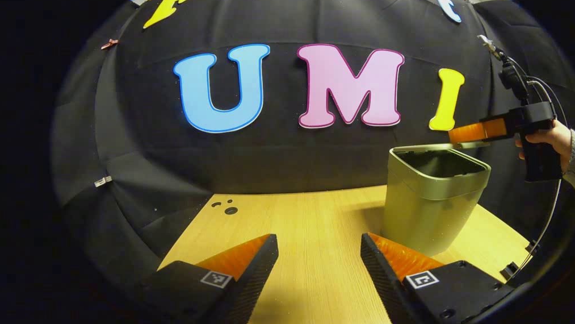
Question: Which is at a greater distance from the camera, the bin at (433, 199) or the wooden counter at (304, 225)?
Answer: the wooden counter

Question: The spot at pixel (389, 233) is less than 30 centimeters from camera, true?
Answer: no

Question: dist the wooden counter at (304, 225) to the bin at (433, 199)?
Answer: approximately 39.9 centimeters

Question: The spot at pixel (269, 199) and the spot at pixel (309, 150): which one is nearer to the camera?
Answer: the spot at pixel (309, 150)

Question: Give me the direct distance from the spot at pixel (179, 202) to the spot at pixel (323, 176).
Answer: approximately 64.6 centimeters

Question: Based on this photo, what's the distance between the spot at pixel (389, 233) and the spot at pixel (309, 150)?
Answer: approximately 38.8 centimeters

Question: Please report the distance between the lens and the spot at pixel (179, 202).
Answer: approximately 69.7 centimeters

